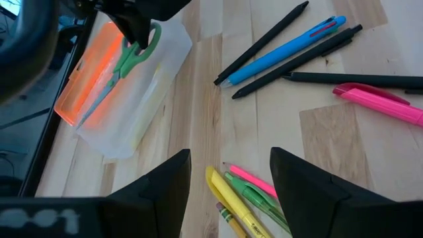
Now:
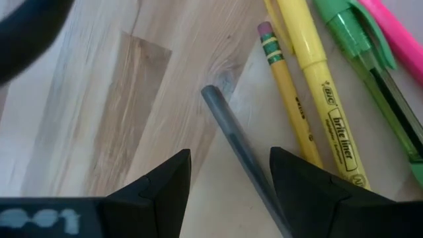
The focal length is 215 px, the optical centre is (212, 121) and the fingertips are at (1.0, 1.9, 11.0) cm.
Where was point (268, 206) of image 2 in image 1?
out of view
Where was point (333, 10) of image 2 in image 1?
[241, 189]
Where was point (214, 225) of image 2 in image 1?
out of view
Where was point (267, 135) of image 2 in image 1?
out of view
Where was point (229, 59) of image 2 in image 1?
[210, 225]
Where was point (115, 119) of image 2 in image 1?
out of view
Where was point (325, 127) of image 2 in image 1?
out of view
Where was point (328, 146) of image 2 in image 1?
out of view
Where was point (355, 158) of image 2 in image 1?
out of view
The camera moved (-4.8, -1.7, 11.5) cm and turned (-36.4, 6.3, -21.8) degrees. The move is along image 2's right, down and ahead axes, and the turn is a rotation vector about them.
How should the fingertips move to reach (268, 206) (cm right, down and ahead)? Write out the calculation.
In image 1: out of view, so can't triangulate
Depth ≈ 11.2 cm
Right of the camera = (x − centre x) × depth / focal length = (268 − 212) × 11.2 / 215 = 2.9 cm
Down from the camera = (y − centre y) × depth / focal length = (206 − 121) × 11.2 / 215 = 4.4 cm
From the fingertips = (right, down, depth) − fingertips = (2.9, 4.4, 11.2) − (1.0, 1.9, 11.0) = (1.9, 2.5, 0.2) cm
Would closing now pinch that exact spot? no
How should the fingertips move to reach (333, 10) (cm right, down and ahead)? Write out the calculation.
In image 1: (241, 189)
Lens distortion: small
With the camera's turn undone = (241, 189) rotated by (36.4, -6.3, 21.8) degrees = (216, 52)
Parallax in x = 216 − 333 = -117 px
Pixels from centre = 216 − 212 = 4 px
Depth = (focal length × move right − pixels from centre × move ahead) / parallax = (215 × (-4.8) − 4 × 11.5) / (-117) = (-1032 − 46) / (-117) = -1078 / (-117) = 9.2 cm
Right of the camera = (x − centre x) × depth / focal length = (333 − 212) × 9.2 / 215 = 5.2 cm
Down from the camera = (y − centre y) × depth / focal length = (10 − 121) × 9.2 / 215 = -4.7 cm
From the fingertips = (right, down, depth) − fingertips = (5.2, -4.7, 9.2) − (1.0, 1.9, 11.0) = (4.2, -6.6, -1.8) cm
Would closing now pinch that exact spot? no
